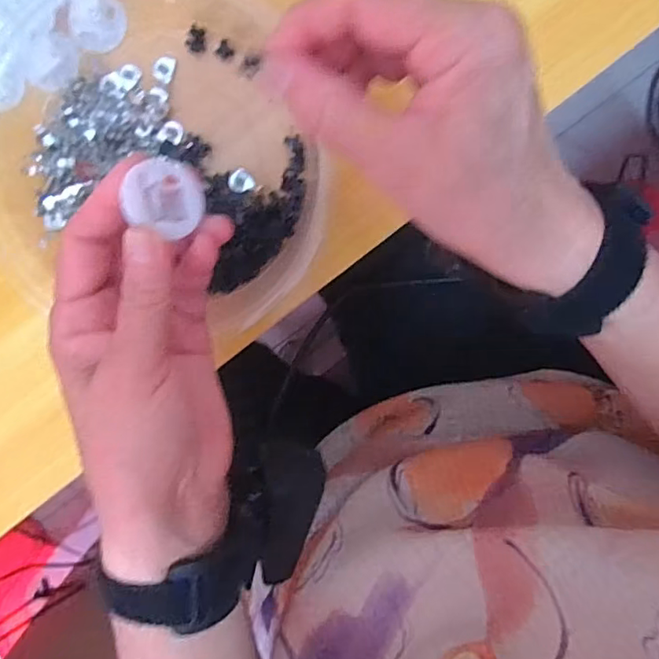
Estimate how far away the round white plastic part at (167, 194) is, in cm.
21.9
